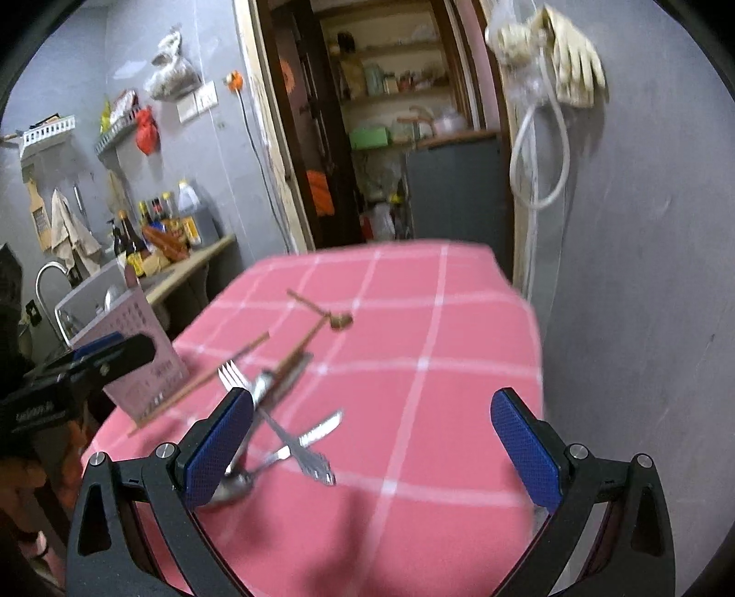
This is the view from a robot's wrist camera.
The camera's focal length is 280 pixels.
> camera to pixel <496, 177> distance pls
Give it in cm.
About 99.1 cm from the camera.
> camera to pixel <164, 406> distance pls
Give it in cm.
About 25.8 cm from the camera.
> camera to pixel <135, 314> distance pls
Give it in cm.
About 23.2 cm from the camera.
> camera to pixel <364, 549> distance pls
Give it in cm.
About 12.3 cm from the camera.
